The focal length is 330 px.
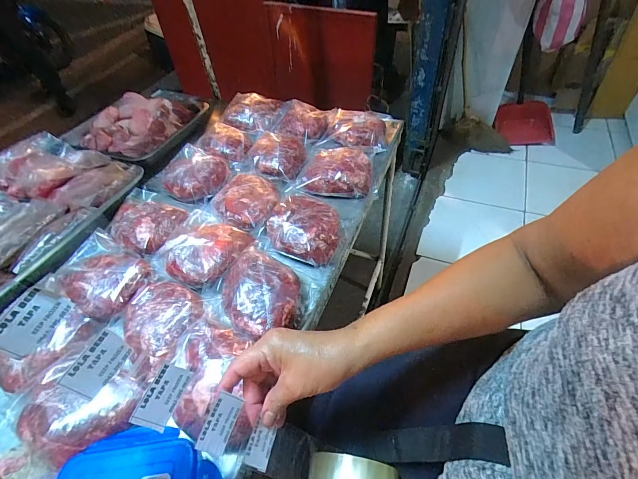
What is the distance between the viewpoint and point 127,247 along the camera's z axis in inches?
21.52

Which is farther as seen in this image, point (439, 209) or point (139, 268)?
point (439, 209)

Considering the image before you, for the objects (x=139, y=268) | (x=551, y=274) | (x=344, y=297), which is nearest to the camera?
(x=551, y=274)

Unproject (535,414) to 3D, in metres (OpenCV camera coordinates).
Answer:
(0.158, 0.128, 0.244)

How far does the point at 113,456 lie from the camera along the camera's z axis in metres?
0.340

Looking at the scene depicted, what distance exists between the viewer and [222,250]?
51.7 centimetres

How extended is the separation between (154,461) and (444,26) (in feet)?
4.789

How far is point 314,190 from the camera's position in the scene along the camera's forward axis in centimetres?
63.3

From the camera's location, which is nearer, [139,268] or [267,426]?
[267,426]

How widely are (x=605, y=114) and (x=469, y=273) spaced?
2.217 meters

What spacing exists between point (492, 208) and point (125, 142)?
1458 mm

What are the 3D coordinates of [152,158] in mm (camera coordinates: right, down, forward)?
(-360, -176, 724)

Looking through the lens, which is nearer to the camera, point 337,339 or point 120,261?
point 337,339

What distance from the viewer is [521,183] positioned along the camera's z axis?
160.8cm

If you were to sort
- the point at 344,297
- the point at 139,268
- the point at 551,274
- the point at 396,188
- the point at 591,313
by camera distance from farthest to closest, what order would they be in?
the point at 396,188, the point at 344,297, the point at 139,268, the point at 551,274, the point at 591,313

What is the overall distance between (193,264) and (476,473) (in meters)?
0.424

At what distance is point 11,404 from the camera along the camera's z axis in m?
0.413

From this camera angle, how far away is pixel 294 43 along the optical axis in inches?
53.98

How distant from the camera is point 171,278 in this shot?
1.701ft

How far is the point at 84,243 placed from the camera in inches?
21.87

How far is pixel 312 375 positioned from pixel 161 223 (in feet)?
1.322

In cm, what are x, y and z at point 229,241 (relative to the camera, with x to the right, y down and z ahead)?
(-14.2, 0.4, 52.9)

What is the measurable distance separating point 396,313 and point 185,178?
498 millimetres
